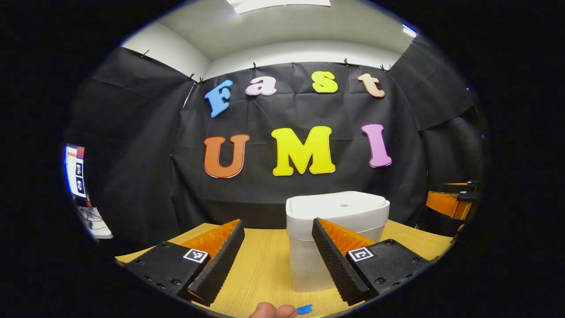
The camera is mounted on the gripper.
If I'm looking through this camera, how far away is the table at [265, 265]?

13.1 in

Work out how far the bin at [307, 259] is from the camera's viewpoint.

6.9 in

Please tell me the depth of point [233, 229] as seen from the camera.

4.7 in

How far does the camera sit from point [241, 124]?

31.1 in

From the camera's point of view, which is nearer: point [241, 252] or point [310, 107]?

Point [241, 252]

